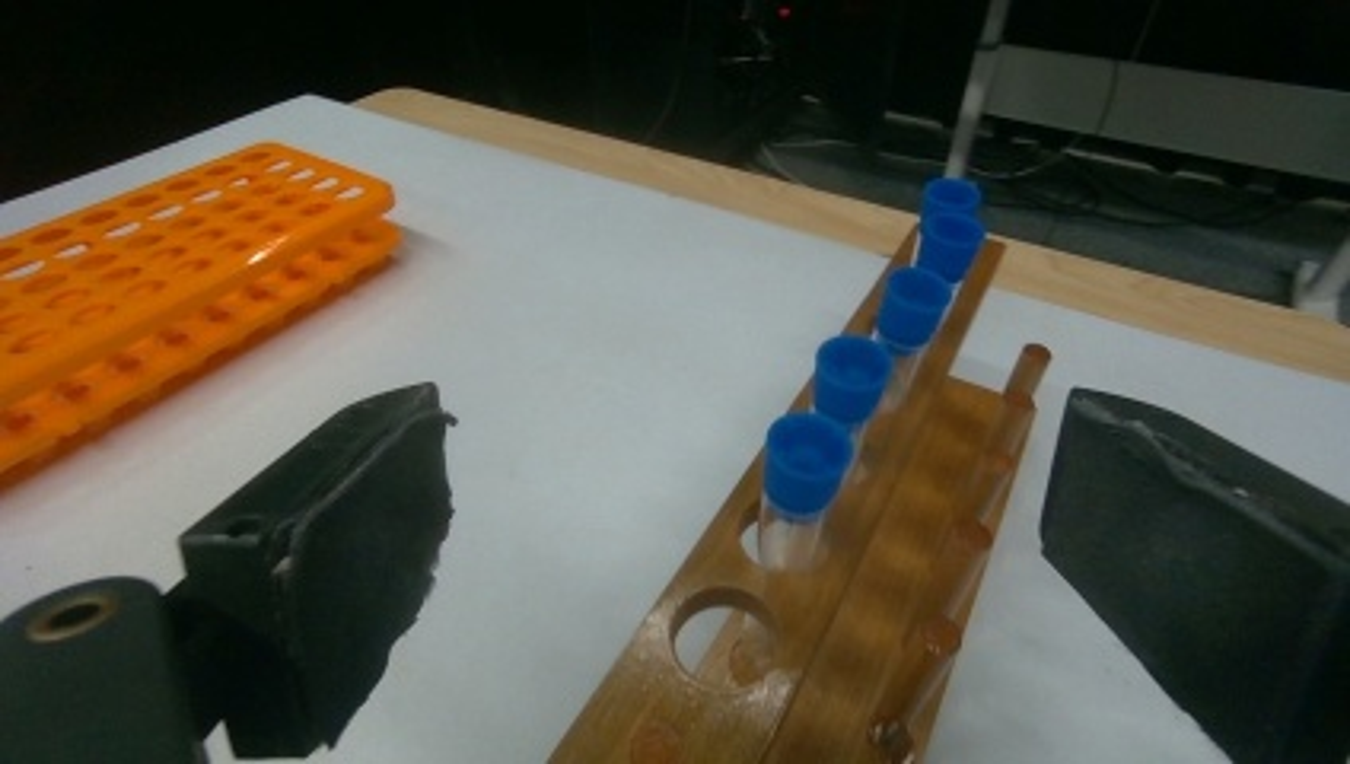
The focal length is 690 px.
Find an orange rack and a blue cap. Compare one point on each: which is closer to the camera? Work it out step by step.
Orange rack: at (157, 278), depth ≈ 32.1 cm
Blue cap: at (851, 358), depth ≈ 15.4 cm
Depths: 15.4 < 32.1
Closer to the camera: blue cap
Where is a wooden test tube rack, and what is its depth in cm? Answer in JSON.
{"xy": [711, 708], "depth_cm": 13.4}
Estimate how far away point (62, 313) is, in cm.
30.0
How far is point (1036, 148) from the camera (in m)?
1.94
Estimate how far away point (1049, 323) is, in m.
0.36
